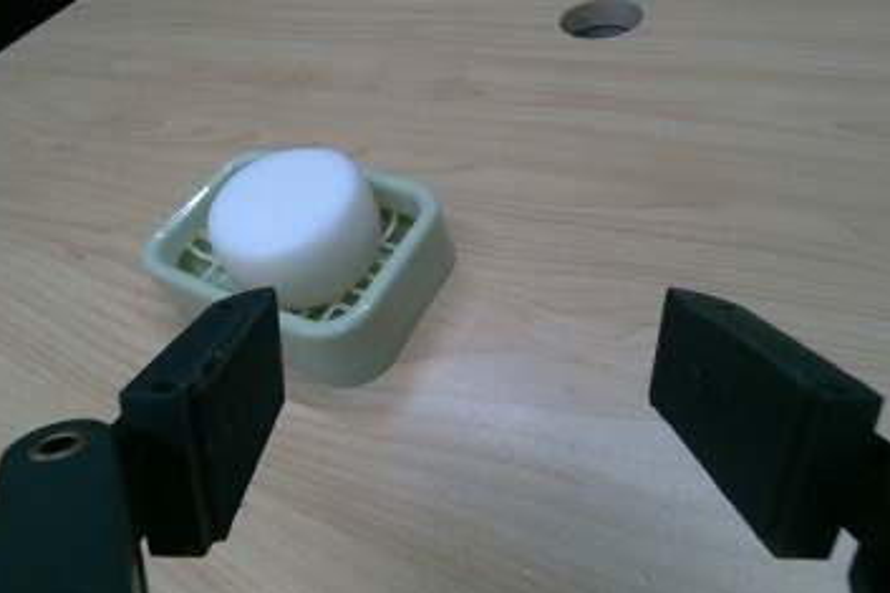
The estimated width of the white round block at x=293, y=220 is 6 cm.
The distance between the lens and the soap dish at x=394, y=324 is 21 cm.
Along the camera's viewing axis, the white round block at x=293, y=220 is 20 cm out.
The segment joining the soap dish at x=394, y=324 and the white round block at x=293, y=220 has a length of 5 cm.
